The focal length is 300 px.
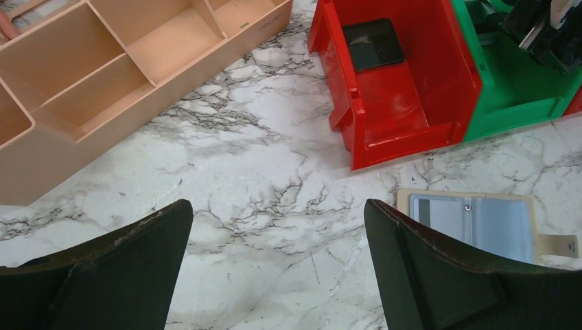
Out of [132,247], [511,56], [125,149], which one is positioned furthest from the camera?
[511,56]

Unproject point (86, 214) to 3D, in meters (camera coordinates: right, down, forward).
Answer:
(-0.195, 0.043, 0.277)

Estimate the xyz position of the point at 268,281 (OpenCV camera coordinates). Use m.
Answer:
(-0.025, 0.108, 0.284)

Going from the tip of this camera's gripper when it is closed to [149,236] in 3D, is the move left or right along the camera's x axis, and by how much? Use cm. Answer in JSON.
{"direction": "left", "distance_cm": 4.3}

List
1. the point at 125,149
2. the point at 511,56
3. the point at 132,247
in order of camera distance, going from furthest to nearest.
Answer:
the point at 511,56
the point at 125,149
the point at 132,247

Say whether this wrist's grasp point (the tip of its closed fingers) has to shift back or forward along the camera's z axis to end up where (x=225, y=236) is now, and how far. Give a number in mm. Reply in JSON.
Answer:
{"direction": "forward", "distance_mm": 138}

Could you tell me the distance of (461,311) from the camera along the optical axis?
67 mm

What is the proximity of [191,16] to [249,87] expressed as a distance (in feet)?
0.289

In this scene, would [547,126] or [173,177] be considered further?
[547,126]

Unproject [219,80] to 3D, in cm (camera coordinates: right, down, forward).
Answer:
(-7.8, -9.3, 31.4)

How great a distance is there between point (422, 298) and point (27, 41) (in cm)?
29.6

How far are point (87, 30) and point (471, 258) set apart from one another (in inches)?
11.77

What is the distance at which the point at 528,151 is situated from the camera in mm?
340

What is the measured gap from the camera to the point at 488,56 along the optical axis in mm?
353

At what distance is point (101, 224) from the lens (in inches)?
10.90

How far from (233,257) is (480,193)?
10.67 inches

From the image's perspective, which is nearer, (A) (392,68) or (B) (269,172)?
(B) (269,172)

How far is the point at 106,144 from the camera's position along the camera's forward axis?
0.280 metres

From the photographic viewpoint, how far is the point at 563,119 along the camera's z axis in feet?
1.155

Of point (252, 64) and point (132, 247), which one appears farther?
point (252, 64)

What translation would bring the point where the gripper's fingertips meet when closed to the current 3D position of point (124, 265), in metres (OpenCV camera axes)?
(-0.043, 0.010, -0.062)

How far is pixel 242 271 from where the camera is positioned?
0.283 metres

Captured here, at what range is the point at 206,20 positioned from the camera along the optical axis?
28.7 centimetres

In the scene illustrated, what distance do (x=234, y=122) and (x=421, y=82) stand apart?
0.207 meters

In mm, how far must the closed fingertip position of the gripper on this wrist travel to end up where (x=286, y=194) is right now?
152

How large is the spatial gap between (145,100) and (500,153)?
37.8 centimetres

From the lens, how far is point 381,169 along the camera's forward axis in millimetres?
316
